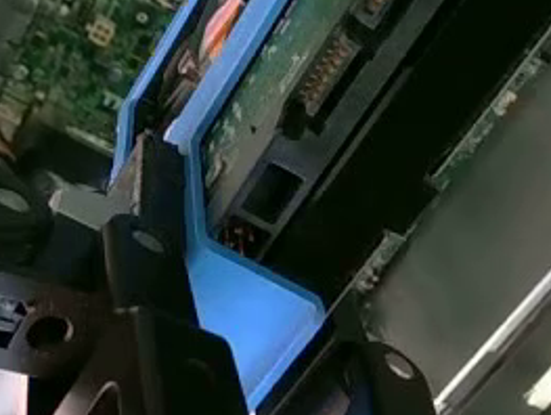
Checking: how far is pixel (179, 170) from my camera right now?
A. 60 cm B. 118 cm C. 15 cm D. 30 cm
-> C.
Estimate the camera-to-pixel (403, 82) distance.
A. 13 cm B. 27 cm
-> A.
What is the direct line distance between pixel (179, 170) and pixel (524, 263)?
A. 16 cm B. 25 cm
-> B.
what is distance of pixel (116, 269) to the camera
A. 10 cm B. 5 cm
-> A.
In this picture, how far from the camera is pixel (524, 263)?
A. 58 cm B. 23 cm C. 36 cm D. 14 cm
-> C.
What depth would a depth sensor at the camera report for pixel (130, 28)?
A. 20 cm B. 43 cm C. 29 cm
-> B.
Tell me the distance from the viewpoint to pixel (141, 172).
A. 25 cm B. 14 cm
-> B.
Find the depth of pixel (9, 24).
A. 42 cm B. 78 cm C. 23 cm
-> A.
